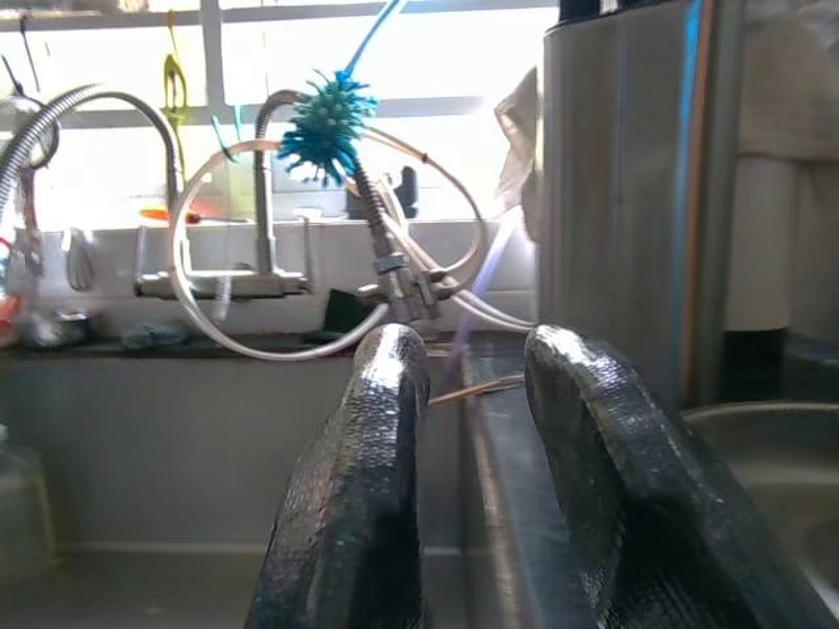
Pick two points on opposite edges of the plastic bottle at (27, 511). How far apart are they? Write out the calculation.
Physical span ≈ 13.1 cm
Edge pixels: (27, 450), (27, 577)
Span in the image = 577 − 450 = 127 px
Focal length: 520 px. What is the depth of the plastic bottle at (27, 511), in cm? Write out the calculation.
Depth = focal length × physical span ÷ span in the image = 520 × 13.1 ÷ 127 = 53.6 cm
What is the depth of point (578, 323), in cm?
32.5
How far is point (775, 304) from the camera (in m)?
0.44
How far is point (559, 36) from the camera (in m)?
0.32
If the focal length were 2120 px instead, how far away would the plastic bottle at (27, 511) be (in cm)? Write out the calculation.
Depth = focal length × physical span ÷ span in the image = 2120 × 13.1 ÷ 127 = 218.7 cm
